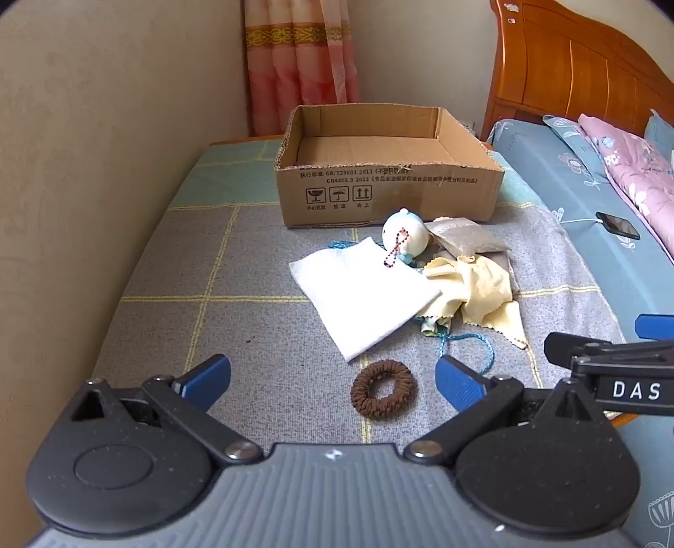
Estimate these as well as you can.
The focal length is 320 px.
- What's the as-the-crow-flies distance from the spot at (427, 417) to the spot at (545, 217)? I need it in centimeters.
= 33.1
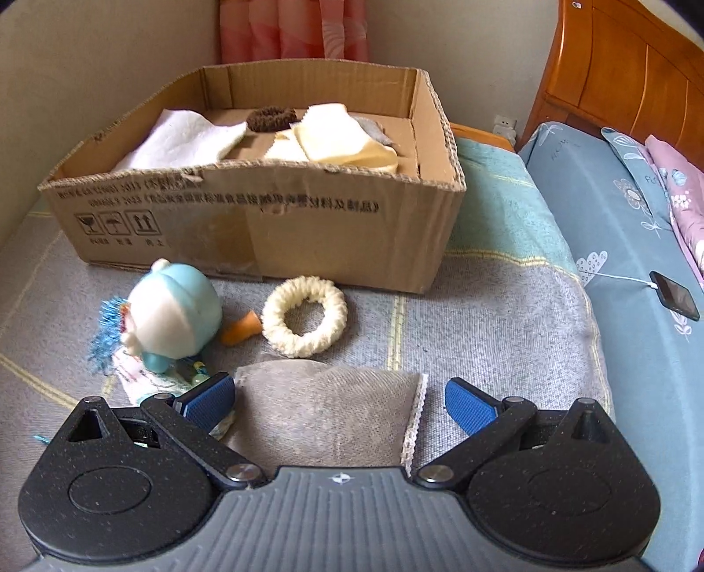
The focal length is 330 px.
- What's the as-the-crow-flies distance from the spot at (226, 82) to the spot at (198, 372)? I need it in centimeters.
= 32.0
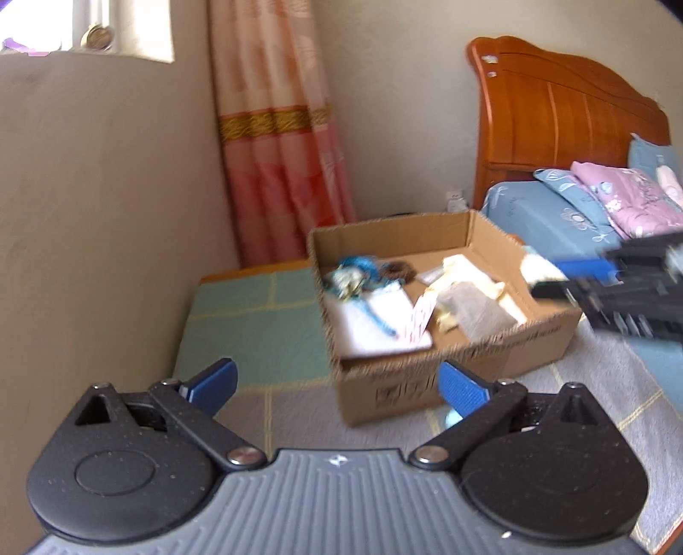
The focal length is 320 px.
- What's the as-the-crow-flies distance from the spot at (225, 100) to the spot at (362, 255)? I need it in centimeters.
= 54.7
